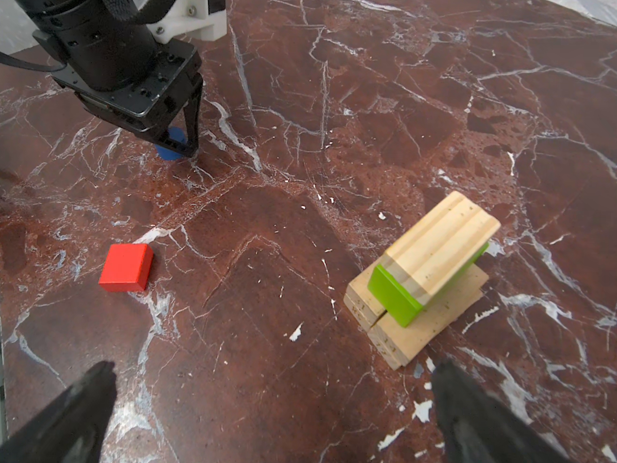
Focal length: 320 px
Input: I'd like to know the width of the red block at 129,258. Answer in a sentence.
Output: I'd put it at 34 millimetres.
